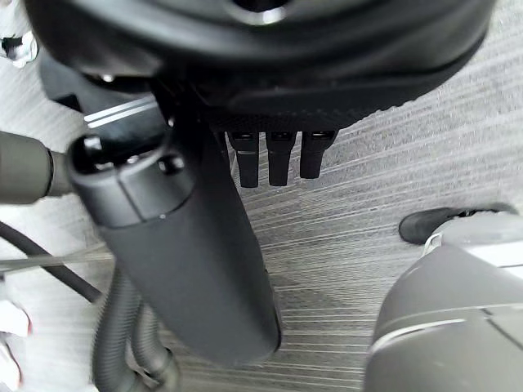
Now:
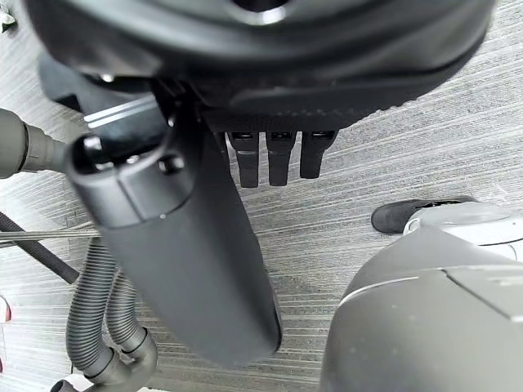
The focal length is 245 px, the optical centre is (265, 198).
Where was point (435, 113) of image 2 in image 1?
[462, 115]
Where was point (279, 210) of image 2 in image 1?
[299, 221]
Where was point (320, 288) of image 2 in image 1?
[345, 302]
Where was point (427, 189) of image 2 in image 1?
[458, 196]
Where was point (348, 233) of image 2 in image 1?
[374, 244]
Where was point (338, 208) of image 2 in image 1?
[362, 218]
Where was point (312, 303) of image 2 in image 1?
[337, 318]
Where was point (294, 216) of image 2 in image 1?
[315, 226]
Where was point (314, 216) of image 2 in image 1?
[336, 226]
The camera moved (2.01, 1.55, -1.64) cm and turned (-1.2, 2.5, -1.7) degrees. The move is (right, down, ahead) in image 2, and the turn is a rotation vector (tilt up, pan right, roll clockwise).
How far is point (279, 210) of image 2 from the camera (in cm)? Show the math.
Same point in image 1: (299, 221)
Lens distortion: small
With the camera's turn undone = (299, 221) rotated by (1.2, -2.5, 1.7) degrees = (287, 217)
Shift in x = 287 - 279 = 8 px, too small to triangulate
Depth by eye ~ 64.3 cm
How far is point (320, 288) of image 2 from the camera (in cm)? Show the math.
Same point in image 1: (345, 302)
Lens distortion: small
With the camera's turn undone = (345, 302) rotated by (1.2, -2.5, 1.7) degrees = (330, 297)
Shift in x = 330 - 320 = 10 px
Pixels from centre = 330 - 265 = 65 px
Depth = (focal length * move right - pixels from centre * move ahead) / shift = (245 * 2.01 - 65 * (-1.64)) / 10 = (492.45 - (-106.6)) / 10 = 599.05 / 10 = 59.9 cm
